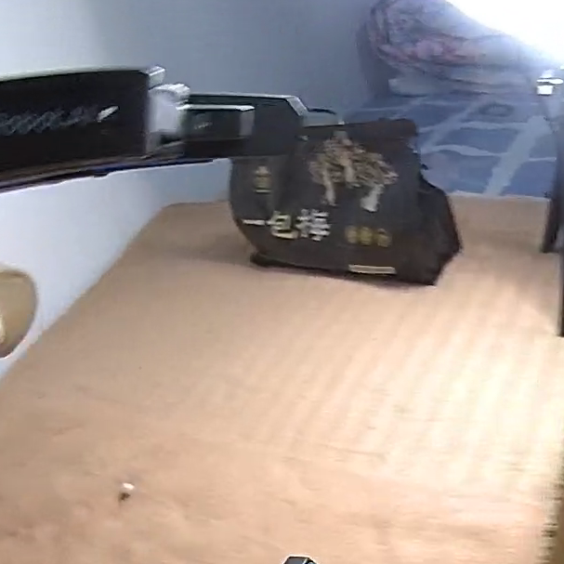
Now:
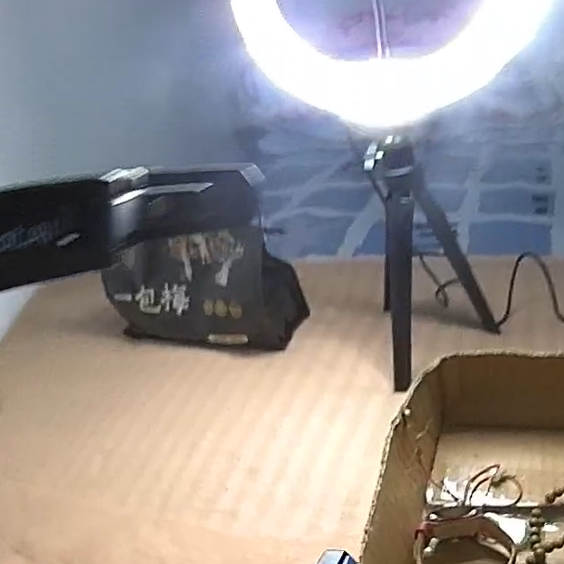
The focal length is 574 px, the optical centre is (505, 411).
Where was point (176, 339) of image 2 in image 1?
[311, 268]
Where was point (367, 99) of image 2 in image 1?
[543, 21]
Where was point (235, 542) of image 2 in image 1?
[382, 488]
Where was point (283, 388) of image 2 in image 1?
[436, 325]
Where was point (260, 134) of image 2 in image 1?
[392, 73]
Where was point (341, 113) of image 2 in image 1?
[516, 34]
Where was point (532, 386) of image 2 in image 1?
out of view
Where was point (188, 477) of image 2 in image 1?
[326, 413]
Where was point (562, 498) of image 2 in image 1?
out of view
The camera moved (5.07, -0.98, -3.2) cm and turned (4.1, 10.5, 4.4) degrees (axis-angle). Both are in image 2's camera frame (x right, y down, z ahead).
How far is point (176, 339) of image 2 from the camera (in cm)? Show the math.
Match in image 1: (311, 268)
Lens distortion: too large to triangulate
Depth by eye ≈ 53.1 cm
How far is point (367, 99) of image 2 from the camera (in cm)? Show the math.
Match in image 1: (543, 21)
Lens distortion: too large to triangulate
Depth by eye ≈ 37.5 cm
